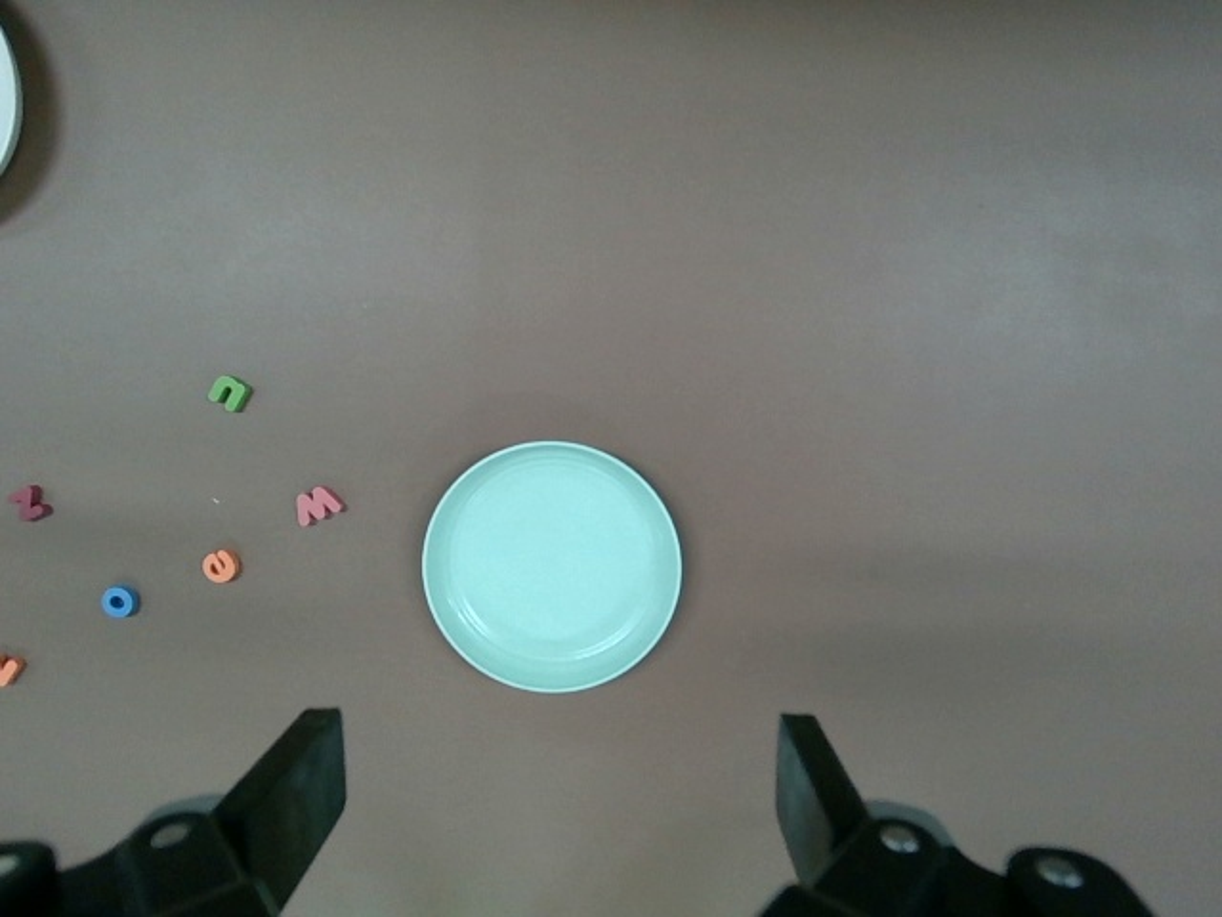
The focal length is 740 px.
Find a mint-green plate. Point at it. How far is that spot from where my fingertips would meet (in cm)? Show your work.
Where the fingertips would meet: pixel (567, 730), depth ≈ 16.4 cm
Mint-green plate: pixel (554, 564), depth ≈ 58.4 cm
Ahead = object depth - fingertip depth = 58.4 - 16.4 = 42.0 cm
Right of the fingertips ≈ -3.7 cm
Down from the fingertips ≈ 2.1 cm
Total distance = √(ahead² + right² + down²) = √(42.0² + (-3.7)² + 2.1²) = 42.2 cm
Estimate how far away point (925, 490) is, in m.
0.579
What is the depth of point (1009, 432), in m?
0.573
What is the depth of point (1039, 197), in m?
0.550
